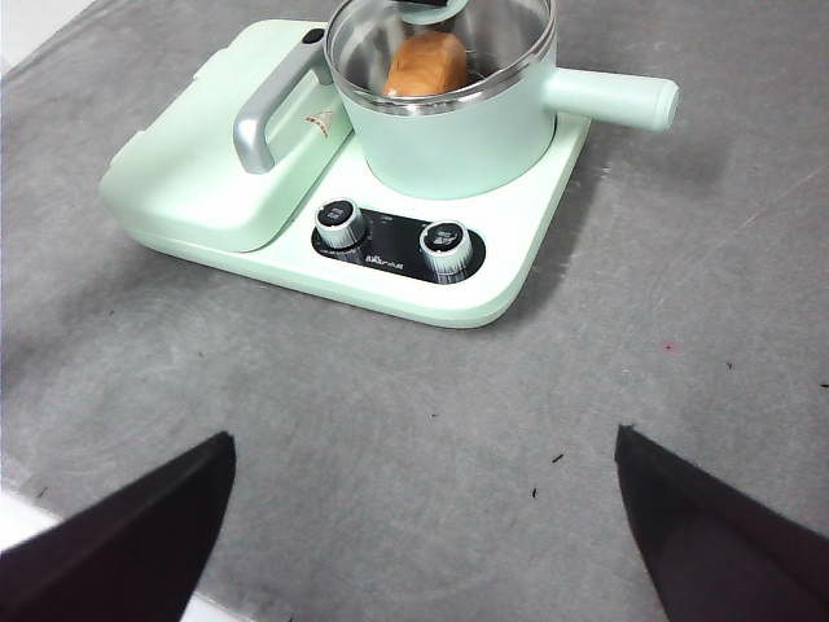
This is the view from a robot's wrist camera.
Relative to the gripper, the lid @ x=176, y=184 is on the left.
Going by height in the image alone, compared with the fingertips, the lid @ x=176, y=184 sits higher.
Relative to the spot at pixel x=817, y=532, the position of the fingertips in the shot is higher.
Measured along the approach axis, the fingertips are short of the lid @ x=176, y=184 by 35.1 cm.
